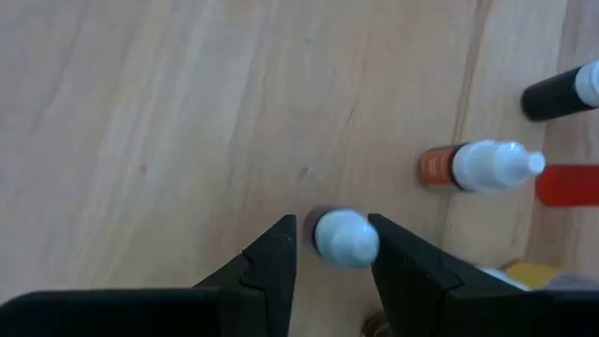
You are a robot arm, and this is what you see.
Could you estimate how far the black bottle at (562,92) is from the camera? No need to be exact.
124 millimetres.
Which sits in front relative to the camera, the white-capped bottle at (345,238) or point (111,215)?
The white-capped bottle at (345,238).
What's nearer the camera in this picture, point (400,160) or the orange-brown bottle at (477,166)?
The orange-brown bottle at (477,166).
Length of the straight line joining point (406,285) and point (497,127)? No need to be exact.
104 millimetres.
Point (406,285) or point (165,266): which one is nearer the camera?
Point (406,285).
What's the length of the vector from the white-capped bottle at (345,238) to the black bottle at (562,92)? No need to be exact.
115 millimetres.
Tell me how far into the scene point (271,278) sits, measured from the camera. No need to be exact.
64 millimetres.
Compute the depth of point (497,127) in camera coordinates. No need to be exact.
140 millimetres.
